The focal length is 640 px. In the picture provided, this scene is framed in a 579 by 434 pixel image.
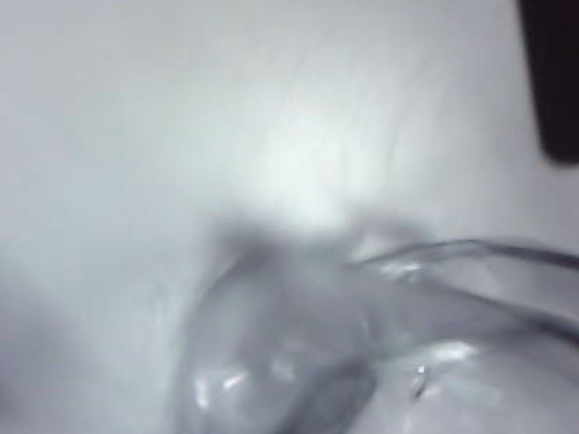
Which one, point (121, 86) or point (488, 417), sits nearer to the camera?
point (121, 86)

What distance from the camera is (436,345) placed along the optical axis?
196 mm

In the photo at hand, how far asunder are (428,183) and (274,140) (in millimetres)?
48

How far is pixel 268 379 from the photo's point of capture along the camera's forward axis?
0.182m

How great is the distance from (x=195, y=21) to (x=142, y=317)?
0.256ft

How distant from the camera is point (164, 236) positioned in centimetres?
16.8

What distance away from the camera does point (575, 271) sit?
0.676 ft

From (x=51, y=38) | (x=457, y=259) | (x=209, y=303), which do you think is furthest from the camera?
(x=457, y=259)

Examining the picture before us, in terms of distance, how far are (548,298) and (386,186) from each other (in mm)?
67

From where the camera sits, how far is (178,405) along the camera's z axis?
0.574 ft

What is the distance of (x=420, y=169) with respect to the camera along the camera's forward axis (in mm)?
186

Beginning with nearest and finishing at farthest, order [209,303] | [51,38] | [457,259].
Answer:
[51,38]
[209,303]
[457,259]

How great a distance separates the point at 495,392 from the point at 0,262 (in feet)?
0.497

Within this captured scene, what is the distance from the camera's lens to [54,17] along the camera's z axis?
0.153 meters

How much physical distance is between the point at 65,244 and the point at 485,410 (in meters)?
0.138

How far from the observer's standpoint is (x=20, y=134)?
0.154m

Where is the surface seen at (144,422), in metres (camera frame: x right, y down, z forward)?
(-0.040, 0.057, 0.173)

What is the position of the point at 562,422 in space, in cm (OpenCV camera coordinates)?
(8.9, 6.7, 21.3)

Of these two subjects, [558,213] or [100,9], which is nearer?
[100,9]

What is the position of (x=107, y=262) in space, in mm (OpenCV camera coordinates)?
(-47, 12, 165)

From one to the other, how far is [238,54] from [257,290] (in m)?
0.064

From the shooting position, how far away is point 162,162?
0.165 meters

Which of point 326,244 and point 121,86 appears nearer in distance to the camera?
point 121,86
